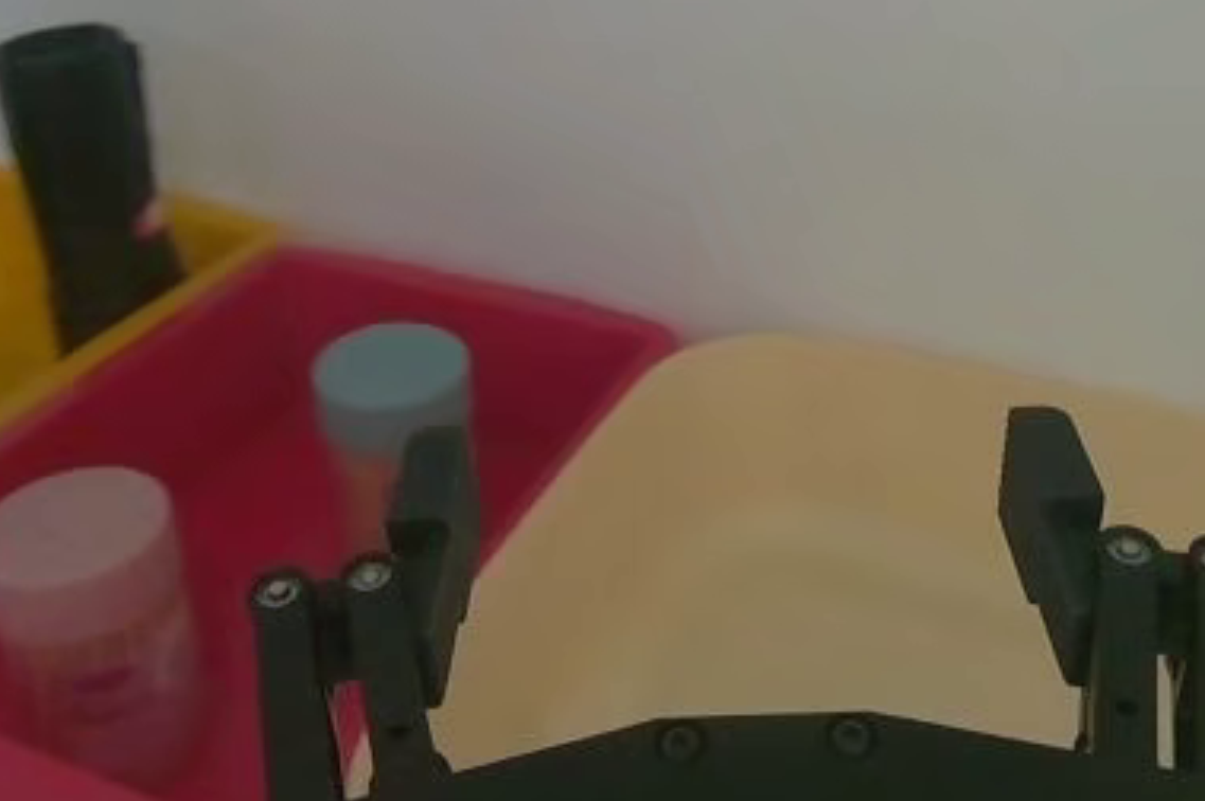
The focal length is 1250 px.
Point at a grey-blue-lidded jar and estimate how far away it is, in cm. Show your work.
Pixel: (389, 383)
Endpoints: (332, 445), (468, 413)
Size in the image = sqrt((468 - 332)^2 + (445 - 413)^2) = 140 px
Actual size ≈ 4.3 cm
Depth = focal length * actual size / size in the image = 1250 * 4.3 / 140 = 38.4 cm
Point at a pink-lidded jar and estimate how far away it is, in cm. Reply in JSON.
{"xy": [81, 580], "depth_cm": 31.1}
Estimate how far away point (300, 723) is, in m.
0.134
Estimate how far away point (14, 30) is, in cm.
54.7
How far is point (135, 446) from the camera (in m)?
0.430
